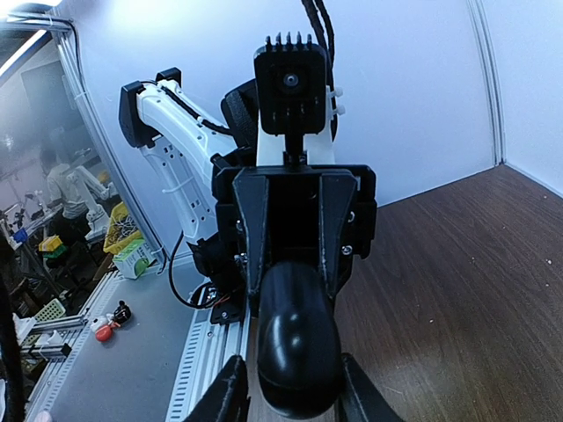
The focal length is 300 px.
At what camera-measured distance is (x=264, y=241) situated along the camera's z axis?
0.425 feet

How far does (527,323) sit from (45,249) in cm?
361.5

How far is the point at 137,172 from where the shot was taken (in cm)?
70.9

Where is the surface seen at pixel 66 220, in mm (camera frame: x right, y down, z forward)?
(-2435, 122, 2696)

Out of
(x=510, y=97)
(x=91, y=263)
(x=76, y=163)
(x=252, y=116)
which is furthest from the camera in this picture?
(x=91, y=263)

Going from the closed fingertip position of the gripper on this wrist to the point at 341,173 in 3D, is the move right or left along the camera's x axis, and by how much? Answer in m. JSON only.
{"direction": "right", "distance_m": 0.030}

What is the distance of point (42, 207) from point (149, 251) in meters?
2.951

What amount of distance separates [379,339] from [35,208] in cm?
376.3

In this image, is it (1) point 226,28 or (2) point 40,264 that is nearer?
(1) point 226,28

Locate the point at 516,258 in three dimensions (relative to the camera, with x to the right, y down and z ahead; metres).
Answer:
(0.389, 0.084, 0.393)

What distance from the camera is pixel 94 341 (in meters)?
0.578

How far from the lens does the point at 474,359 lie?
0.964ft

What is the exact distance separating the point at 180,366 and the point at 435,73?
2.779 feet

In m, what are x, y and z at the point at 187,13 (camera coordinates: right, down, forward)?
(-0.220, -0.440, 0.546)

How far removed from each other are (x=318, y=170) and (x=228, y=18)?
576mm

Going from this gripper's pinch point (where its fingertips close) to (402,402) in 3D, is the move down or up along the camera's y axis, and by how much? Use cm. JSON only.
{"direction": "down", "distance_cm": 17.8}

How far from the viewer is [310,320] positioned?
7.7 centimetres

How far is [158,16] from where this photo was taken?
54.2 cm

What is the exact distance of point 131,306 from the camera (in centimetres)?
66.9

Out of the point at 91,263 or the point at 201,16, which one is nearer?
the point at 201,16

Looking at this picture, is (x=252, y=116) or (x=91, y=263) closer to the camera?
(x=252, y=116)

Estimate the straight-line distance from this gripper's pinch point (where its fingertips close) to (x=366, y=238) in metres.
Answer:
0.118

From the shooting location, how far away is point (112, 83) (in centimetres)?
60.3

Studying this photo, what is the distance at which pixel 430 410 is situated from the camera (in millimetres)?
263

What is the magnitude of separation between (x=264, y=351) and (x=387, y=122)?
701mm

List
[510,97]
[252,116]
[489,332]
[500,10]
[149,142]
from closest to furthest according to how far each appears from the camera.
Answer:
[252,116]
[489,332]
[149,142]
[500,10]
[510,97]

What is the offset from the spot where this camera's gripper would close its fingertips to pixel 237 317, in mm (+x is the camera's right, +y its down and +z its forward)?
(-90, 143, 423)
